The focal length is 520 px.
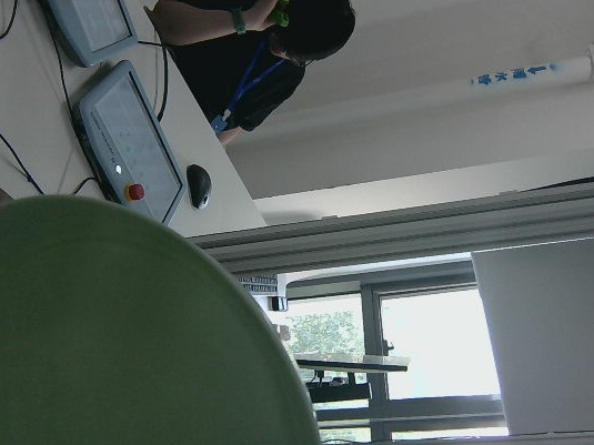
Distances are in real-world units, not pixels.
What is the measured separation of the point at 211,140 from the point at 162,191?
0.41 metres

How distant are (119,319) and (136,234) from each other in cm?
3.5

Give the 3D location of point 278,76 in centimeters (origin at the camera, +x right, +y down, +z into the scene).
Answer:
(-6.0, -46.6, 164.8)

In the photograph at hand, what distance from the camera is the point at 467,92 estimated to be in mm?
2486

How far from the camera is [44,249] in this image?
20.5cm

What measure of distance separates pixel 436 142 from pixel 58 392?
8.043 feet

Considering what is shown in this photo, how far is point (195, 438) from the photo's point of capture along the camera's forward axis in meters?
0.20

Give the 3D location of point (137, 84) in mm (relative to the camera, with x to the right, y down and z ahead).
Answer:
(-307, -264, 991)

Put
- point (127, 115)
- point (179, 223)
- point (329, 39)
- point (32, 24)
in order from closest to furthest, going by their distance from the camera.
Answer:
1. point (32, 24)
2. point (127, 115)
3. point (179, 223)
4. point (329, 39)

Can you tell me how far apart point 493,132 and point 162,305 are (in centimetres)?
246.5

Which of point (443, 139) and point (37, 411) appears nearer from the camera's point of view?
point (37, 411)

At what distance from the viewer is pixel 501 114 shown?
245.5 centimetres

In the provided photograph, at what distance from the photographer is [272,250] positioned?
56.5 centimetres

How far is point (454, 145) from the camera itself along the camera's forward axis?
2.45 meters

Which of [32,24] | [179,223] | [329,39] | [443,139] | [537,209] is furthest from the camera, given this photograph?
[443,139]

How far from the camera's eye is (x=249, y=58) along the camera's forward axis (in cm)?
155.4

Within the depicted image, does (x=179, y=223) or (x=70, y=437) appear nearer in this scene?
(x=70, y=437)

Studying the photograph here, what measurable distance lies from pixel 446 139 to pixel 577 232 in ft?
6.74

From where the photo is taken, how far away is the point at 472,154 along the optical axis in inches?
94.63

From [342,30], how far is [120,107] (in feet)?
2.43

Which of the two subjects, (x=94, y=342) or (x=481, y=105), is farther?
(x=481, y=105)

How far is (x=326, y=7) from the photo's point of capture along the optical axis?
1.41 m

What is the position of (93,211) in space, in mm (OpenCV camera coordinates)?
(-79, -4, 200)
